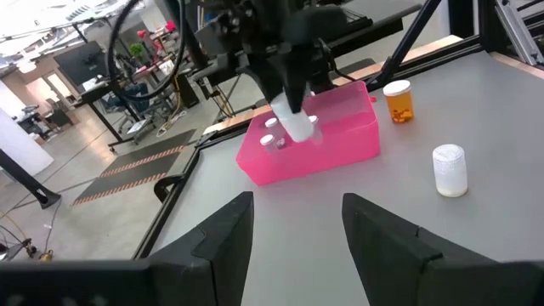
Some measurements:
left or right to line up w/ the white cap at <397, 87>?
right
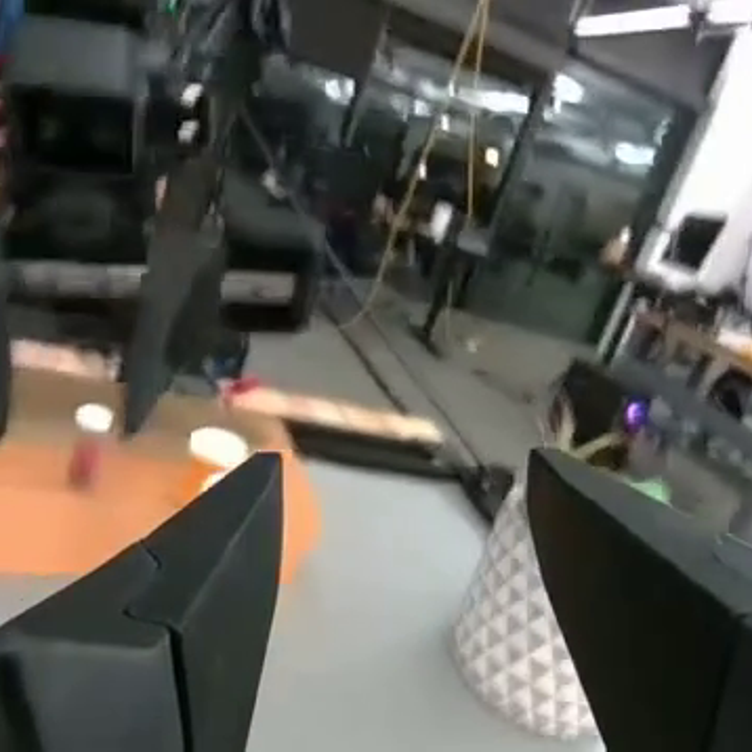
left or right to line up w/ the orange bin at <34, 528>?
left
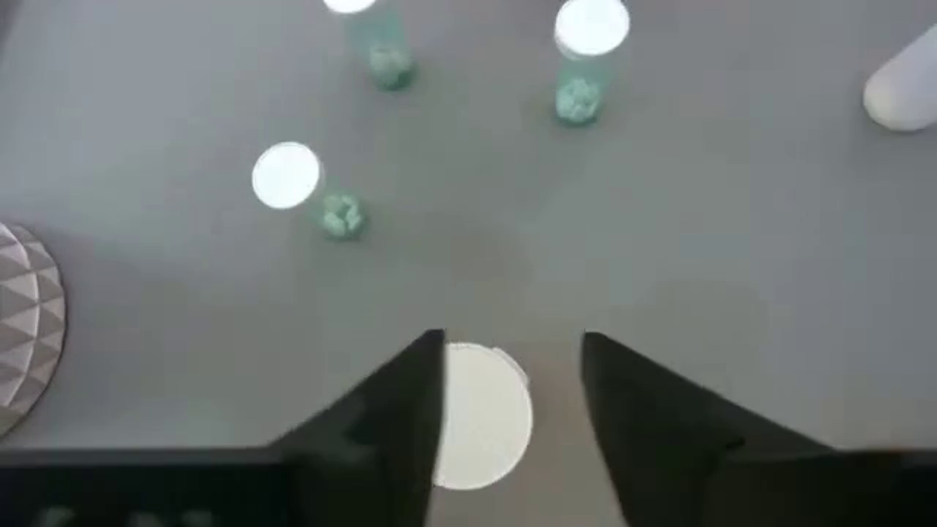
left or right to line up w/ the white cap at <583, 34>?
right
